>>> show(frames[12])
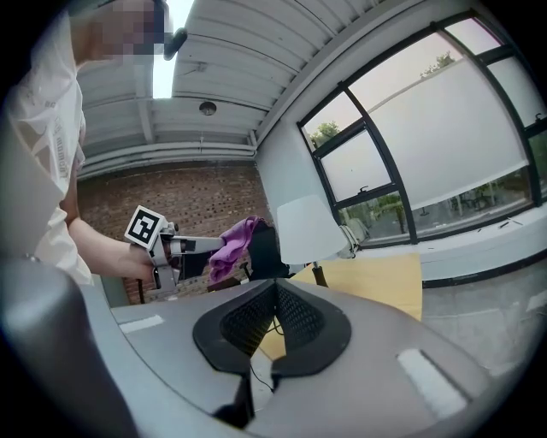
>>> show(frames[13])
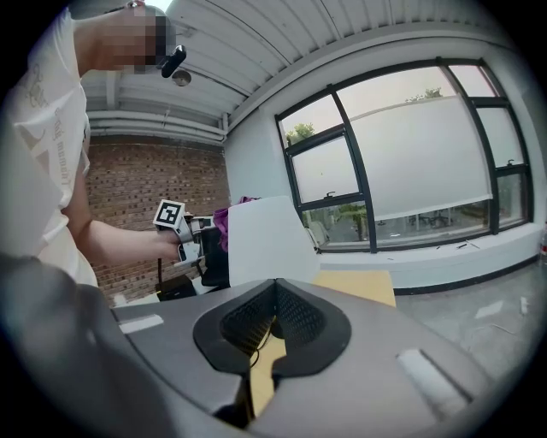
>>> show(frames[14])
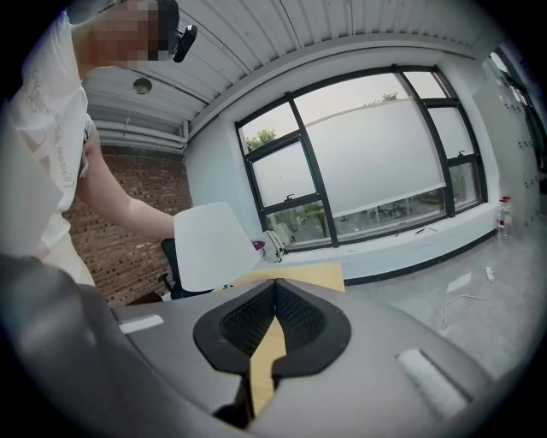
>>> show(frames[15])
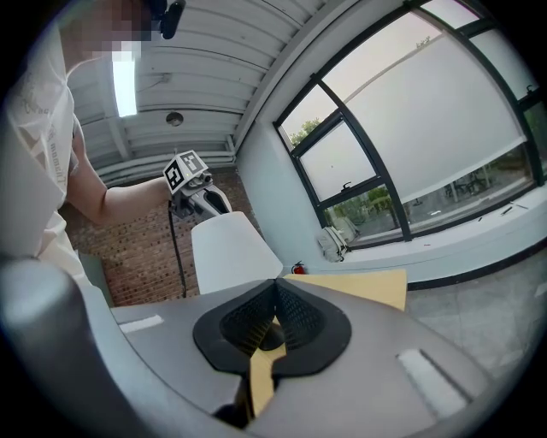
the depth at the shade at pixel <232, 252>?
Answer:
Approximately 0.8 ft.
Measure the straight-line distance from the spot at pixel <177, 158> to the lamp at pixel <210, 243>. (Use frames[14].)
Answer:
About 8.5 ft.
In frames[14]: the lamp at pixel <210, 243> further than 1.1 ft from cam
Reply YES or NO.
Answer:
NO.
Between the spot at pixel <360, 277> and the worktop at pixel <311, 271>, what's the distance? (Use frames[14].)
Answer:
Around 3.6 ft.
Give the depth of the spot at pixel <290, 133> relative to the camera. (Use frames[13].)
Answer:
Around 5.8 ft.
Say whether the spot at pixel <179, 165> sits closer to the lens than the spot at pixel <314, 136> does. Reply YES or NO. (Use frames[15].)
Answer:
YES.
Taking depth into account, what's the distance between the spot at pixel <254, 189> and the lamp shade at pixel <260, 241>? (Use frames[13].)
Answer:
I'd say 5.8 ft.
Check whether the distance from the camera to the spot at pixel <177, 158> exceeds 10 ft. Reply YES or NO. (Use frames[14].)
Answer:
NO.
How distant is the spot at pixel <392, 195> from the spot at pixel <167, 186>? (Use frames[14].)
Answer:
roughly 10.4 ft
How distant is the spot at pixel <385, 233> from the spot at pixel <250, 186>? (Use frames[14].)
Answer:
6.2 ft
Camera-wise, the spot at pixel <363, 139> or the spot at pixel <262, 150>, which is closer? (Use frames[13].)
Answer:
The spot at pixel <363, 139>, by the look of it.
